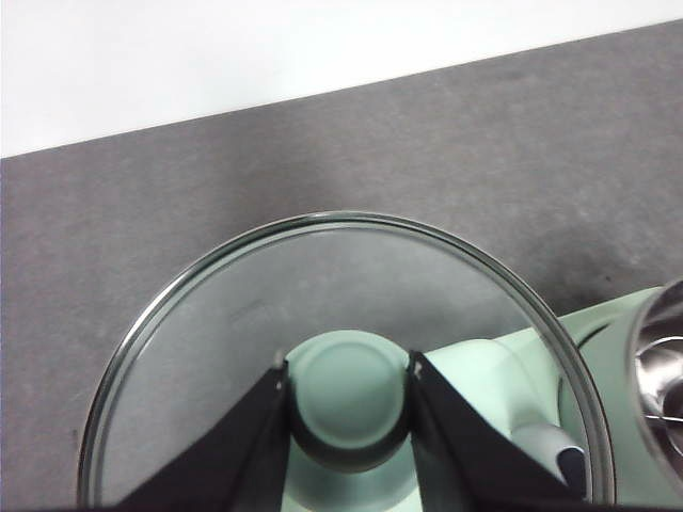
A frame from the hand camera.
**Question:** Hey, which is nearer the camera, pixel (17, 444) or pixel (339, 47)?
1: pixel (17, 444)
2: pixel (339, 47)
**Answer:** 1: pixel (17, 444)

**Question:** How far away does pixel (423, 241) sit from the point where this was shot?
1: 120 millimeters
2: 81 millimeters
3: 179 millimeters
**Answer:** 3: 179 millimeters

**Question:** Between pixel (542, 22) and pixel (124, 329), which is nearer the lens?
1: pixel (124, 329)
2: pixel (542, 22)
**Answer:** 1: pixel (124, 329)

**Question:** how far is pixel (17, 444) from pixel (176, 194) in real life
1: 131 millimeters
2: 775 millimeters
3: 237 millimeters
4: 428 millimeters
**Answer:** 3: 237 millimeters

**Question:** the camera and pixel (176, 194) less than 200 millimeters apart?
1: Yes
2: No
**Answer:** 2: No

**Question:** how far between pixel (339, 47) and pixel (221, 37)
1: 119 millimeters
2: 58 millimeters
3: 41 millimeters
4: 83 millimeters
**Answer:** 1: 119 millimeters

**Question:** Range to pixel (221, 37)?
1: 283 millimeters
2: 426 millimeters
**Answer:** 2: 426 millimeters

